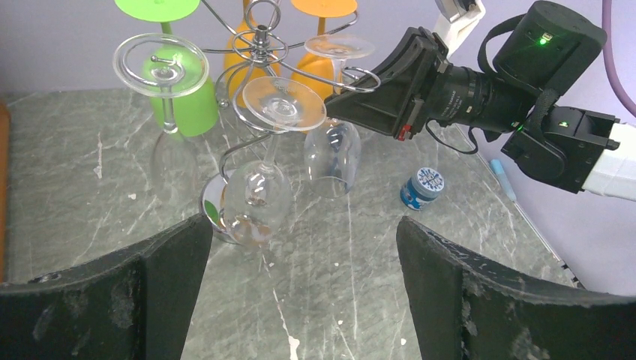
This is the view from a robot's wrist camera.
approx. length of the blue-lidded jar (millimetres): 90
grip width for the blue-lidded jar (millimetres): 61
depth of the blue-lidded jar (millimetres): 620
